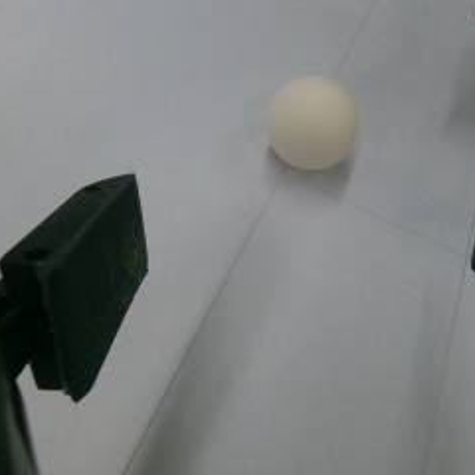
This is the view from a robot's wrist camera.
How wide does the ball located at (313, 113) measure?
The ball located at (313, 113): about 37 mm.
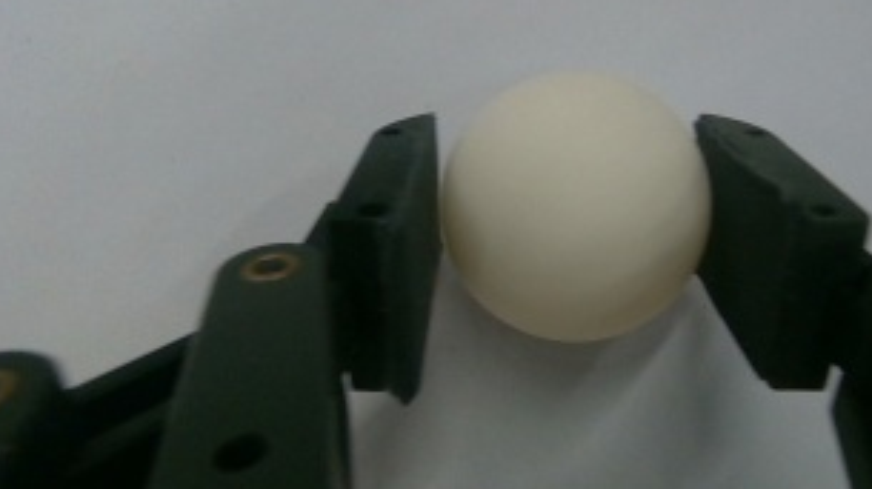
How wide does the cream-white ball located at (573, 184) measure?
The cream-white ball located at (573, 184): about 39 mm.
